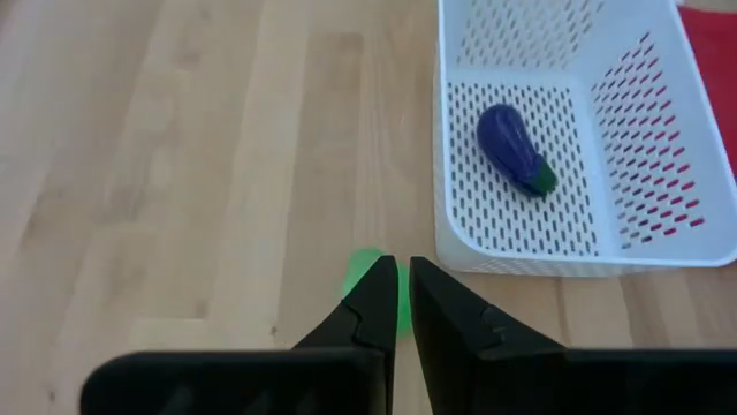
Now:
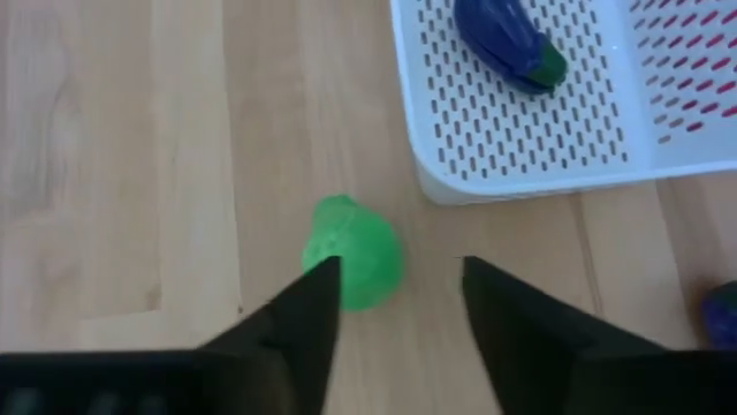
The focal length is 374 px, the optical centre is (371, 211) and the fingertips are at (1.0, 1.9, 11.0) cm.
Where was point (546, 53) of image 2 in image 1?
[542, 168]
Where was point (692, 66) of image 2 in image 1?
[645, 195]
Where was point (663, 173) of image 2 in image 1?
[627, 261]
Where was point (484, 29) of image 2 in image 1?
[498, 144]
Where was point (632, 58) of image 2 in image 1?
[605, 183]
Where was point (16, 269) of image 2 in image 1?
[95, 264]
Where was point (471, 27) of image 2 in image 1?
[489, 141]
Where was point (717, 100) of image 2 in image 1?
[662, 222]
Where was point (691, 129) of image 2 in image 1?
[645, 240]
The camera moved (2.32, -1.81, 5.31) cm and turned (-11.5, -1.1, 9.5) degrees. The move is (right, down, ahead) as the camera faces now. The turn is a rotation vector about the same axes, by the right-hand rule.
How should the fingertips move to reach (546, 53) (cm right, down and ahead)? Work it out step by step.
In image 1: (542, 168)
Lens distortion: small
Corrected for the turn = (542, 168) rotated by (11.5, 1.1, -9.5) degrees = (544, 58)
Parallax in y = 58 − 53 = 5 px, too small to triangulate
Depth by eye ≈ 18.8 cm
Right of the camera = (x − centre x) × depth ÷ focal length = (546 − 371) × 18.8 ÷ 374 = 8.8 cm
Down from the camera = (y − centre y) × depth ÷ focal length = (53 − 211) × 18.8 ÷ 374 = -7.9 cm
Offset = (right, down, depth) − fingertips = (8.8, -7.9, 18.8) − (1.0, 1.9, 11.0) = (7.8, -9.8, 7.8) cm
Would closing now pinch that exact spot? no
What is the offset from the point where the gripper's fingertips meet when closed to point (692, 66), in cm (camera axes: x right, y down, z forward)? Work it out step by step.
In image 1: (645, 195)
Lens distortion: small
Corrected for the turn = (645, 195) rotated by (11.5, 1.1, -9.5) degrees = (655, 69)
Parallax in x = 655 − 692 = -37 px
Pixels from centre = 655 − 371 = 284 px
Depth = (focal length × move right − pixels from centre × move ahead) ÷ parallax = (374 × 2.32 − 284 × 5.31) ÷ (-37) = (867.68 − 1508.04) ÷ (-37) = -640.36 ÷ (-37) = 17.3 cm
Right of the camera ≈ 15.0 cm
Down from the camera ≈ -6.8 cm
Offset = (right, down, depth) − fingertips = (15.0, -6.8, 17.3) − (1.0, 1.9, 11.0) = (14.0, -8.7, 6.3) cm
Would closing now pinch that exact spot? no
